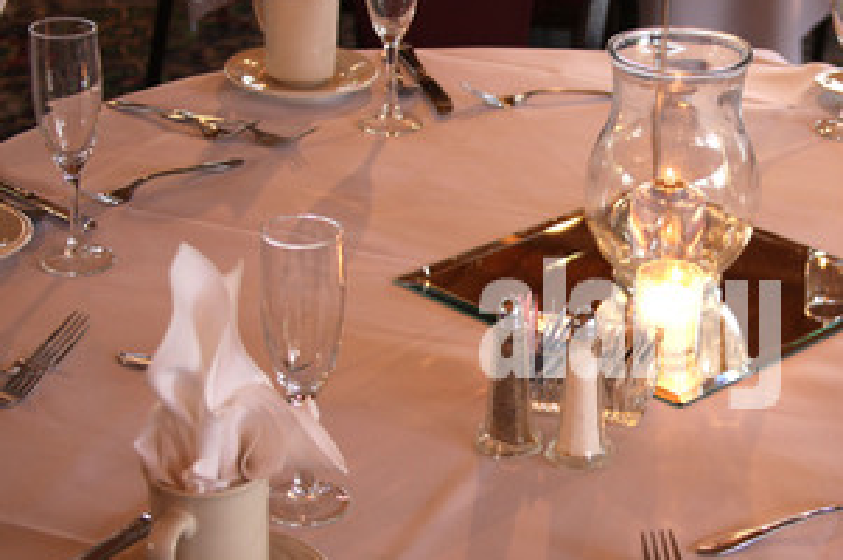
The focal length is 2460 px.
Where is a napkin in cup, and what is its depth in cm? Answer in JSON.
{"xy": [219, 396], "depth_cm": 151.7}
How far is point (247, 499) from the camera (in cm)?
150.5
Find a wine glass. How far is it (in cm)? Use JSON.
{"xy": [303, 340], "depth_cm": 164.4}
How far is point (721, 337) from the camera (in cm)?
191.3
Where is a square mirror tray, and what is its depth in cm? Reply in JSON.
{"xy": [743, 289], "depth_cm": 199.6}
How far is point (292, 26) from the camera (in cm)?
229.8
